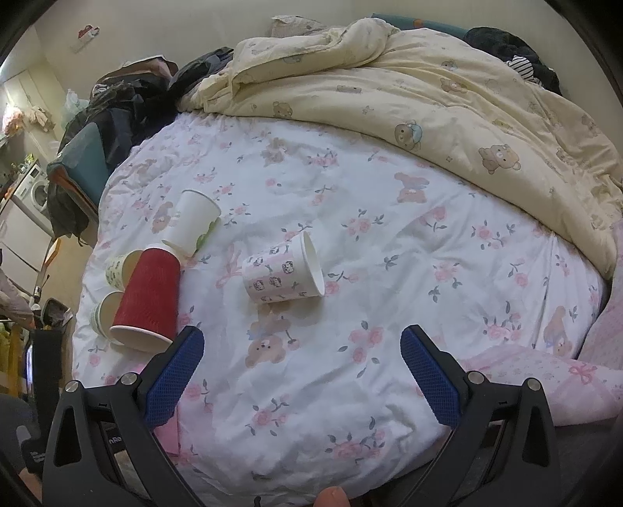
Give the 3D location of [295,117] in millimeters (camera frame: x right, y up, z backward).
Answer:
(-14, 302, -446)

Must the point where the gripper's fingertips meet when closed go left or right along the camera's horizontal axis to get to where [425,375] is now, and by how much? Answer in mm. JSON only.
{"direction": "right", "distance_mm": 50}

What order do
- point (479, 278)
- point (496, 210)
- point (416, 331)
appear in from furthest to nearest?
1. point (496, 210)
2. point (479, 278)
3. point (416, 331)

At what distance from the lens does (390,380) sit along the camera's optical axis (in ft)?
0.622

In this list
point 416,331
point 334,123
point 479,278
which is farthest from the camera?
point 334,123

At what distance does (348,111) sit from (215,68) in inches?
30.08

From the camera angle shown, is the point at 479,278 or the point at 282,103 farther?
the point at 282,103

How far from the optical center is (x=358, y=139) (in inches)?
15.17

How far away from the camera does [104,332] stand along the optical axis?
213 millimetres

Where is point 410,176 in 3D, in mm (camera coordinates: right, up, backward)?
(160, 122, -314)

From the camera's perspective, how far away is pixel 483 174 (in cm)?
25.9

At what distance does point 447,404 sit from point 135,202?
1.985ft

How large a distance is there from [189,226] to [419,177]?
13.18 inches

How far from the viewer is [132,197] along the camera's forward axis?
0.463m

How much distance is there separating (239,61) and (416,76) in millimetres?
436

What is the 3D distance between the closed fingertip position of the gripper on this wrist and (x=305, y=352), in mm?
111

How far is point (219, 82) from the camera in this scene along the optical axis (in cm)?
52.8

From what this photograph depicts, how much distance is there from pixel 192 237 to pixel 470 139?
1.436ft

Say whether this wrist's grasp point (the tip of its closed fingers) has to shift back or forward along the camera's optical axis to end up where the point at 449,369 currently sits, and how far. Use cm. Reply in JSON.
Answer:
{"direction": "back", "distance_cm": 6.0}

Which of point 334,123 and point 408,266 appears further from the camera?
point 334,123

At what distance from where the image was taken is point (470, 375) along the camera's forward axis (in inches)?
2.47

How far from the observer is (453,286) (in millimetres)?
220

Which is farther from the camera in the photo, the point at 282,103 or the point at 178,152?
the point at 178,152

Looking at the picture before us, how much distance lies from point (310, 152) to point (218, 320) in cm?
30.8

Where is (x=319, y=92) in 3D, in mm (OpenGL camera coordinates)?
(36, 338, -400)

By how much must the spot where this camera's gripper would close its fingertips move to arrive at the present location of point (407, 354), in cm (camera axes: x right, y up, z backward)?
(5.0, -0.9, 2.8)

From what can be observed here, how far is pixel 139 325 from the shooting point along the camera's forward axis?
20.2 cm
